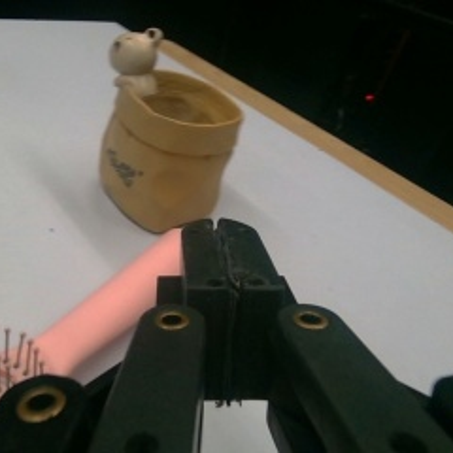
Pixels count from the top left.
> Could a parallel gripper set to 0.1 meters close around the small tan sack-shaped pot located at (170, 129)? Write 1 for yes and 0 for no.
1
